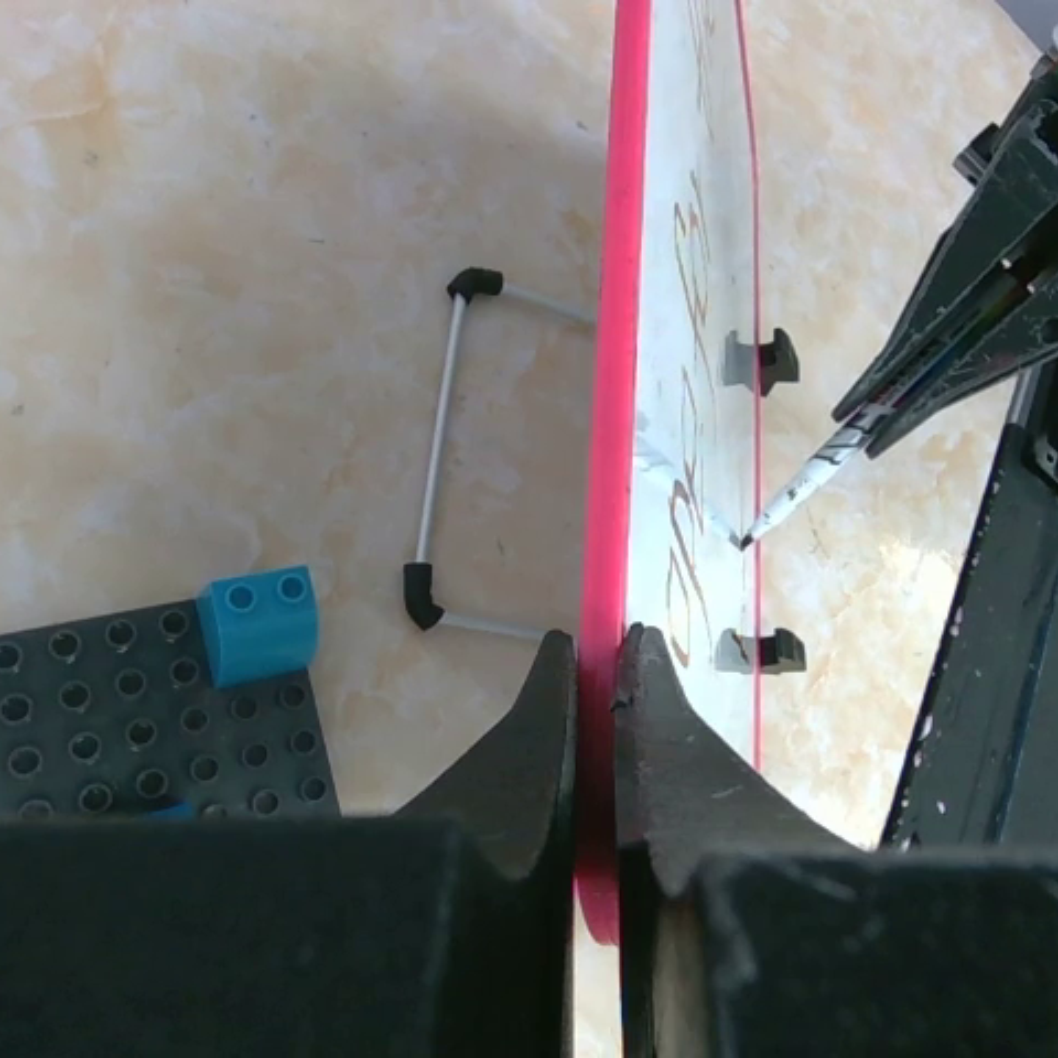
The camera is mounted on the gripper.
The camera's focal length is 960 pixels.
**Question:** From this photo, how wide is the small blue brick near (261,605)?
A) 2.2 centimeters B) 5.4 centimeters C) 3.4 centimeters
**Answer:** C

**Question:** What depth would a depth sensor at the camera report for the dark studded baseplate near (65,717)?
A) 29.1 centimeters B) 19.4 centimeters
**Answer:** A

